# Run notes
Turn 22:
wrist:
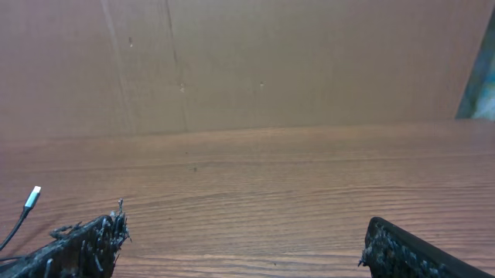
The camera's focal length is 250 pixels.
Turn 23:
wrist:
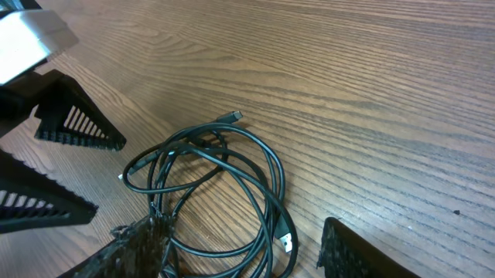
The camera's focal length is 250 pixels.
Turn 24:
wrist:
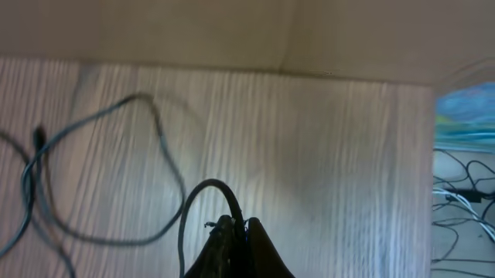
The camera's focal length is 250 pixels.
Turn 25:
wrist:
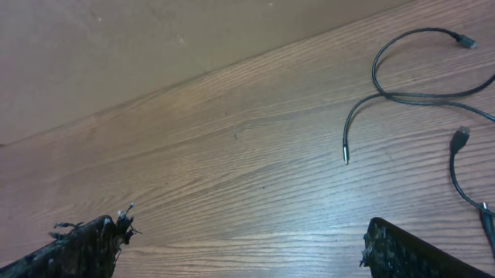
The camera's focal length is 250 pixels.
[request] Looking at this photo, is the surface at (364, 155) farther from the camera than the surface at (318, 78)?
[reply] nope
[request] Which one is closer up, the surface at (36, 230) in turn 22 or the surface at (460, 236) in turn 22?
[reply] the surface at (460, 236) in turn 22
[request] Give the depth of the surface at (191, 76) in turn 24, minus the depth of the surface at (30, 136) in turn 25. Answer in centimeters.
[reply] -52.5 centimeters
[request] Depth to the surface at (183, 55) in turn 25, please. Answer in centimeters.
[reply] 55.3 centimeters
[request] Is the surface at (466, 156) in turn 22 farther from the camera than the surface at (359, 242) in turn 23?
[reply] yep
